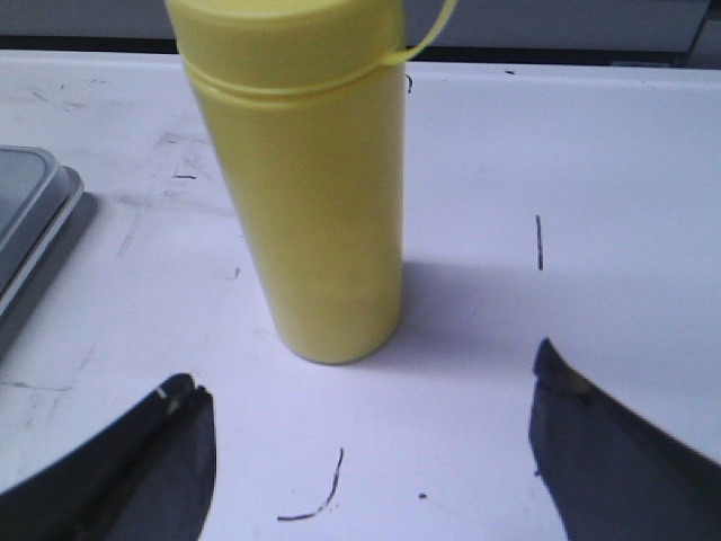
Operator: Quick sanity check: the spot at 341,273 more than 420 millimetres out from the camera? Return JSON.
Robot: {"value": false}
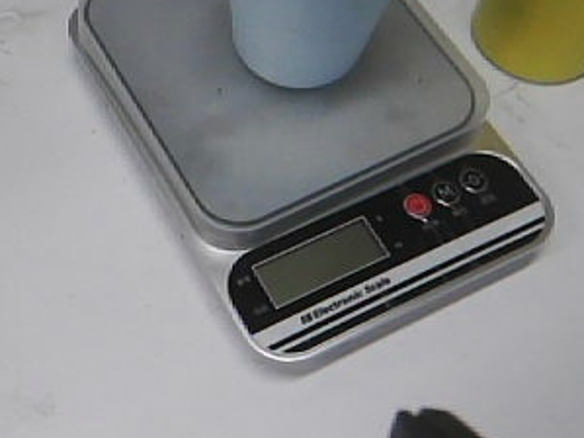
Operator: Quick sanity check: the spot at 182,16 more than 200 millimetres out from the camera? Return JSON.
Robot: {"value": true}
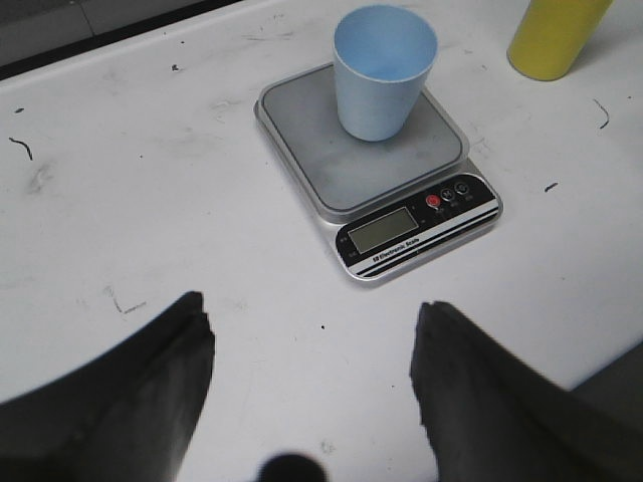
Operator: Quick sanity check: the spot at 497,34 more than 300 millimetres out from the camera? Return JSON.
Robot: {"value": true}
